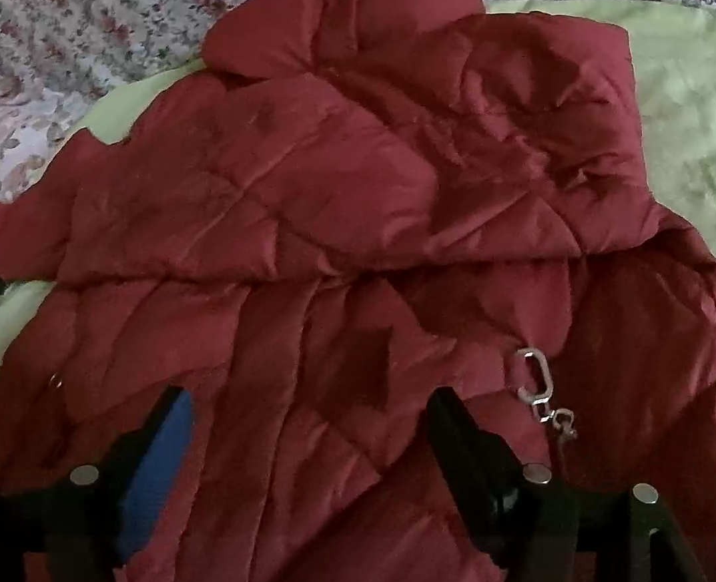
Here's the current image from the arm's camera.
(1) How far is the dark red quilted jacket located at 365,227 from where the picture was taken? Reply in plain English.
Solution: About 0.189 m.
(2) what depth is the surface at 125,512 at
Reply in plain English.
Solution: Looks like 0.063 m.
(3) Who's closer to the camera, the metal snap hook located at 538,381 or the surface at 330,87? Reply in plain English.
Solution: The nearer one is the metal snap hook located at 538,381.
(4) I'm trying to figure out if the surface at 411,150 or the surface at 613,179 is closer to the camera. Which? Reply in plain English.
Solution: The surface at 613,179 is closest.
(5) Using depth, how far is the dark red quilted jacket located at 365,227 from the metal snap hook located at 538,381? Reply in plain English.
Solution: Straight line: 0.102 m.
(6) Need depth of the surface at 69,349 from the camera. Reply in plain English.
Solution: Estimated at 0.230 m.
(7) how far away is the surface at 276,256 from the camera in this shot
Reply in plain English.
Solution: Maybe 0.206 m.
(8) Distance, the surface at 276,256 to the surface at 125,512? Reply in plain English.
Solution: 0.156 m or so.
